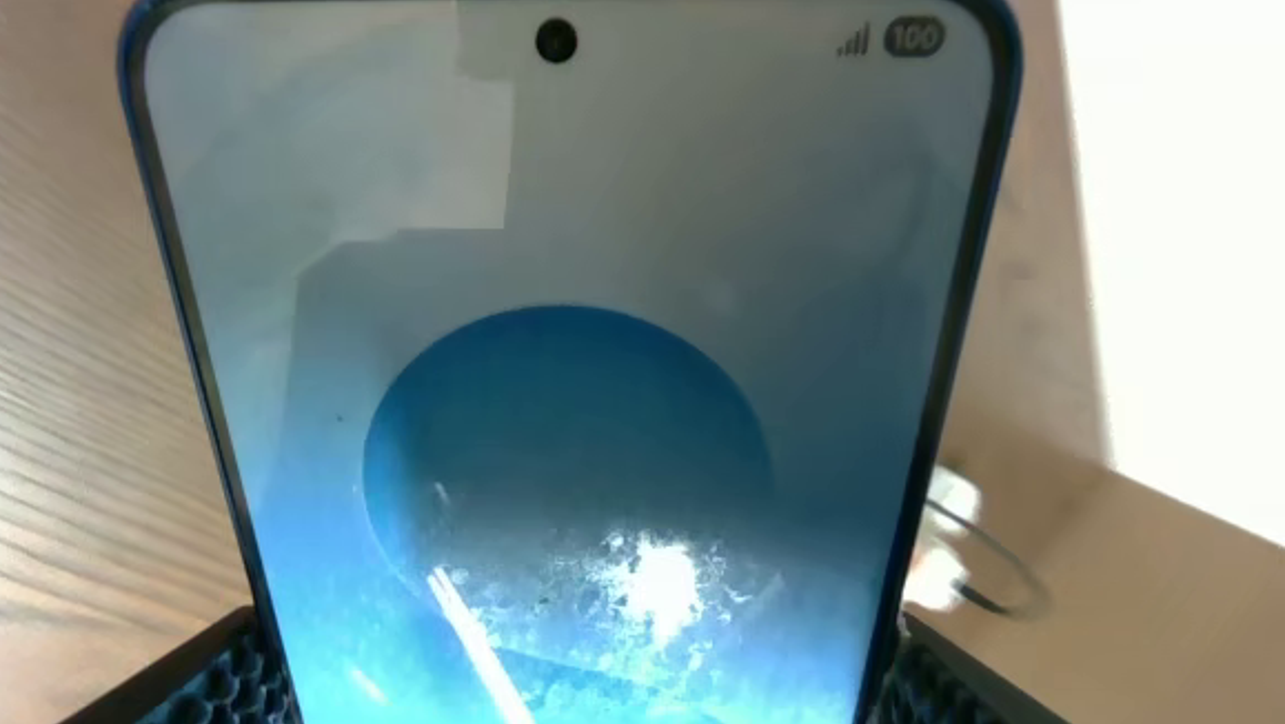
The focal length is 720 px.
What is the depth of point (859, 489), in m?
0.075
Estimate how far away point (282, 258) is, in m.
0.067
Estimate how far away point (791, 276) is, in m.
0.066
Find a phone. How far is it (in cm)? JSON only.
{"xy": [571, 229], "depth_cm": 6.5}
